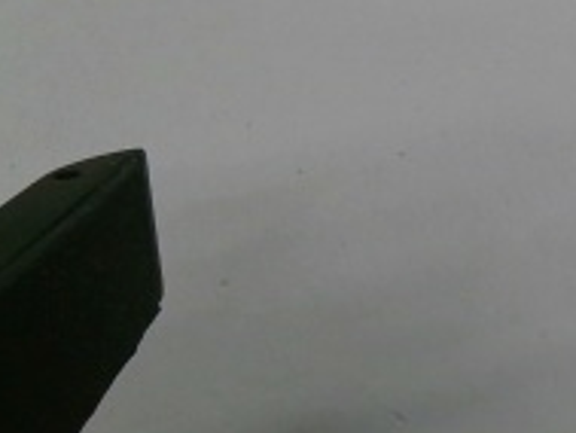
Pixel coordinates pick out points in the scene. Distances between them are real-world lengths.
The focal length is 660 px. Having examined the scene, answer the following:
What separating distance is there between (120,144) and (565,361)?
0.368 feet

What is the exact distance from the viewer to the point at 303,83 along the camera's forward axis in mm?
171

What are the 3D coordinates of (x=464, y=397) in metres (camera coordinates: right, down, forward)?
(0.036, 0.037, 0.134)

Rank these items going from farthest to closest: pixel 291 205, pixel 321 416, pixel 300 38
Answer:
1. pixel 300 38
2. pixel 291 205
3. pixel 321 416

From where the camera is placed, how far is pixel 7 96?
0.559 ft

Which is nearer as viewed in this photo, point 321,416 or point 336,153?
point 321,416

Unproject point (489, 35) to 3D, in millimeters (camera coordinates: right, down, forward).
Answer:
(56, -51, 178)

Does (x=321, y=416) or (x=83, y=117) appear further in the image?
(x=83, y=117)

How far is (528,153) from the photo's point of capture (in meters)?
0.16

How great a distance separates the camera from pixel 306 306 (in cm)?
14.5

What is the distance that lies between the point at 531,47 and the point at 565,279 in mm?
70

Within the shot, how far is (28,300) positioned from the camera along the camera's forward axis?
0.07 m

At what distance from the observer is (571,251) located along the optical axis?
14.8cm

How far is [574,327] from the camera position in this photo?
0.14m

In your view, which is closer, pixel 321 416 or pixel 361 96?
pixel 321 416

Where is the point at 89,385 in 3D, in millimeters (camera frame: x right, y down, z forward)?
(-22, 19, 83)

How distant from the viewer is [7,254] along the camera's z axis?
71mm

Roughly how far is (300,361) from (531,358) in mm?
49

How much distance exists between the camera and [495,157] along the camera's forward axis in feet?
0.52

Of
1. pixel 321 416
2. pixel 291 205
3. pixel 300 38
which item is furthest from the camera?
pixel 300 38

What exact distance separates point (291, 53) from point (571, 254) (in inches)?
3.47

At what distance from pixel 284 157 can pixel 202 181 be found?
20 millimetres
